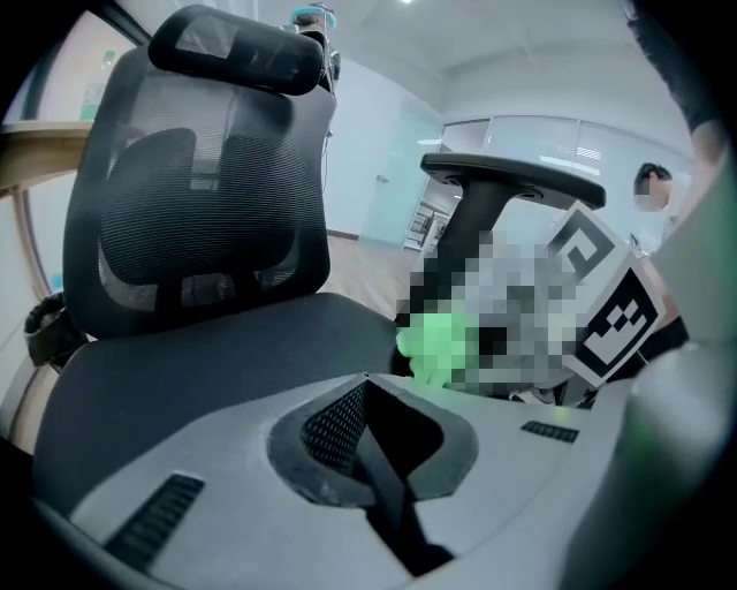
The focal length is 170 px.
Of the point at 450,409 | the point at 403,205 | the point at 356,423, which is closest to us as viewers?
the point at 450,409

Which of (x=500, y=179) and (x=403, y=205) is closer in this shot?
(x=500, y=179)

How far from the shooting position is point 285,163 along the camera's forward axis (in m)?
0.27

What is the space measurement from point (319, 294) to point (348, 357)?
0.574 ft

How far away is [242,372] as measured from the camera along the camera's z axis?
15.8 centimetres

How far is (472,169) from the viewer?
0.17 metres

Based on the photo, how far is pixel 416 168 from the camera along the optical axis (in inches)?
96.20

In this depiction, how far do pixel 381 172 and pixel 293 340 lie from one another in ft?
9.23

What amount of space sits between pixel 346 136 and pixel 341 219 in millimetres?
1182

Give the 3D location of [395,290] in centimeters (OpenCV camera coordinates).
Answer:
(28.5, -0.7, 162.0)

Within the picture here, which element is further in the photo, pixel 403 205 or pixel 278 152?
pixel 403 205

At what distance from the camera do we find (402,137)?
6.870 feet

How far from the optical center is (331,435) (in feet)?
0.22

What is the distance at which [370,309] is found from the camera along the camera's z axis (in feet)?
1.05

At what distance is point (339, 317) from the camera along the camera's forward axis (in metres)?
0.28

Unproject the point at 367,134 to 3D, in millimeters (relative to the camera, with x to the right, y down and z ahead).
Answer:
(36, -2201, 1932)

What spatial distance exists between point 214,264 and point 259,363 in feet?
0.63

